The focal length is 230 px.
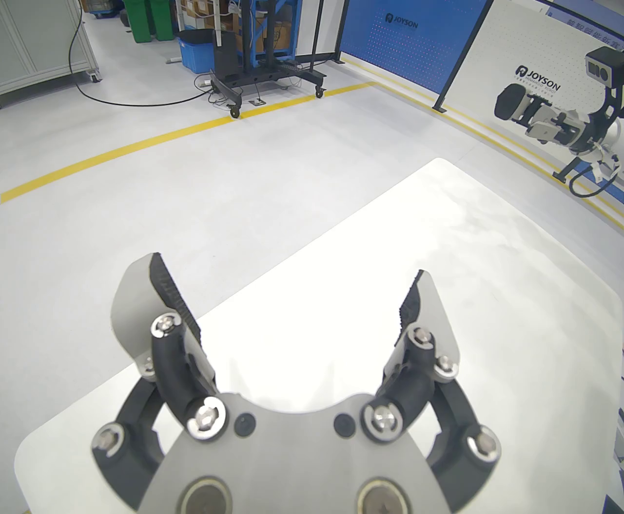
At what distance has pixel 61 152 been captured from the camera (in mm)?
1298

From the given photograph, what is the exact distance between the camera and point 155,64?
2229 millimetres

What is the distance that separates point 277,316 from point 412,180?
0.486 metres

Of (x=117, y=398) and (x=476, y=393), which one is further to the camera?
(x=476, y=393)

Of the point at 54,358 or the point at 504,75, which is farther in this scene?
the point at 504,75

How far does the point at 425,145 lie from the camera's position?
2.007 m

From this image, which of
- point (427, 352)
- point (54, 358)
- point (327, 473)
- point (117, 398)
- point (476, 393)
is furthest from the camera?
point (54, 358)

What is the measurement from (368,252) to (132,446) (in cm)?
40.3

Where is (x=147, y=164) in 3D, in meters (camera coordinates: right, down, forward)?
(-0.895, -0.574, 1.349)

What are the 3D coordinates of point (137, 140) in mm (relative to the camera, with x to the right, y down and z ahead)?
(-1048, -788, 1469)

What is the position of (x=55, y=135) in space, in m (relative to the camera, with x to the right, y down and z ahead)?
(-1.589, -0.828, 1.384)

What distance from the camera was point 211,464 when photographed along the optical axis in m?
0.050

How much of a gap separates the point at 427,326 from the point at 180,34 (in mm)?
3205

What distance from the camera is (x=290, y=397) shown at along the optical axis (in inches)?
10.74

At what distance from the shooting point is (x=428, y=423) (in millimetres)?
282

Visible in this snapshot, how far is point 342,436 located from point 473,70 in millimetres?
3441

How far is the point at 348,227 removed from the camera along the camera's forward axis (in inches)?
17.57

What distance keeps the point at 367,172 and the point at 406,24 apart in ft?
7.305

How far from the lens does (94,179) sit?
121.4cm

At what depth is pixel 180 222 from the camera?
1140mm

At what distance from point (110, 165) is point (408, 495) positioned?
1.777 m

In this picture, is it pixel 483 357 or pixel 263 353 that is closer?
pixel 263 353

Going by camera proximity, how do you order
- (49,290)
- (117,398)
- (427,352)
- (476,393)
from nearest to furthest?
(427,352), (117,398), (476,393), (49,290)
